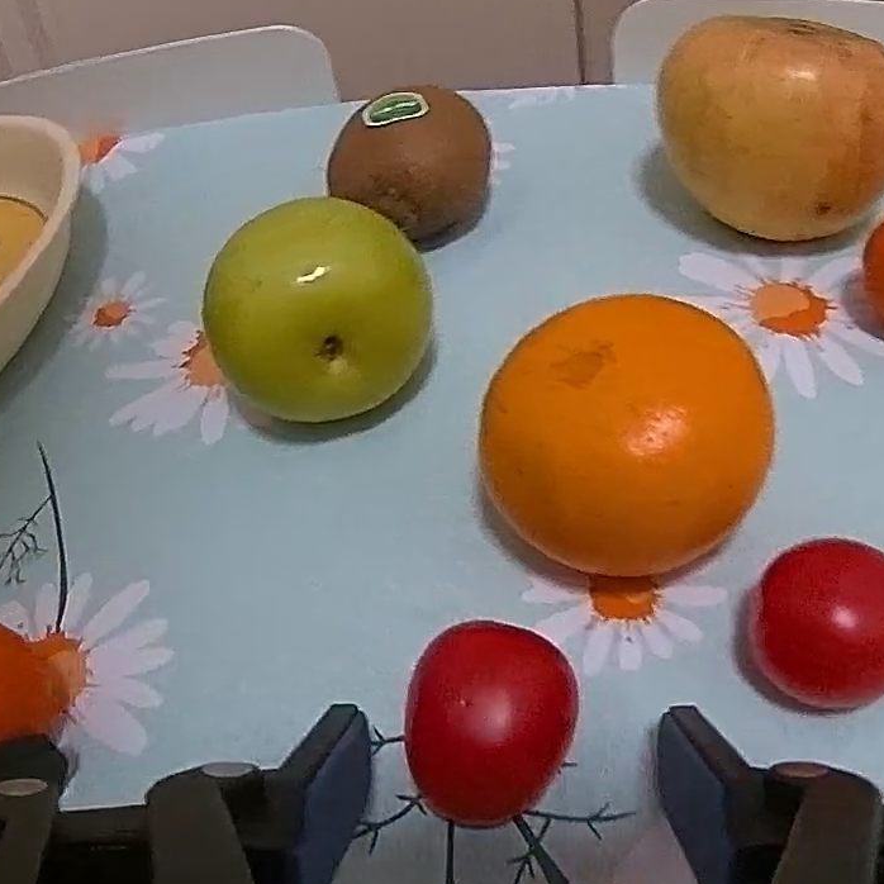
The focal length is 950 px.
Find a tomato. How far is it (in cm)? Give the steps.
Pixel: (492, 719)
Edge pixels: (466, 826), (509, 624)
Apparent size = √((509 - 466)² + (826 - 624)²) = 207 px
Real size ≈ 3.7 cm
Distance from the camera = focal length × real size / apparent size = 950 × 3.7 / 207 = 17.0 cm
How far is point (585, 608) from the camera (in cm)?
19.6
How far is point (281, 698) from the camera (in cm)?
18.8
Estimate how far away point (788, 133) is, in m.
0.225
